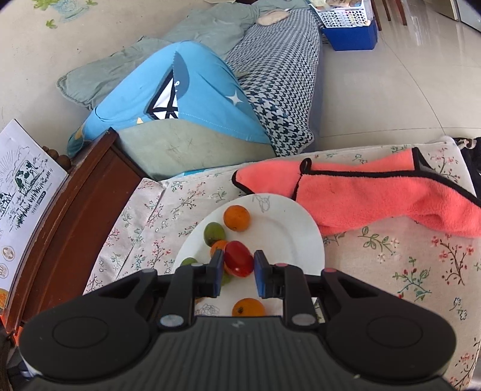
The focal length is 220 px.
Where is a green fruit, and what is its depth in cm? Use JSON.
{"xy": [214, 232], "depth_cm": 27.7}
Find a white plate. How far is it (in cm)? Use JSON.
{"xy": [281, 228], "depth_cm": 24.9}
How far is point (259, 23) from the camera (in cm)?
111.0
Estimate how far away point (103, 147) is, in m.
0.41
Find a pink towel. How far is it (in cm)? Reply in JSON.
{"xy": [343, 197], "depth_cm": 21.1}
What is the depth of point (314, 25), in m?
1.05
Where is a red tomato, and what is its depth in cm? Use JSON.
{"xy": [237, 258], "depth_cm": 14.1}
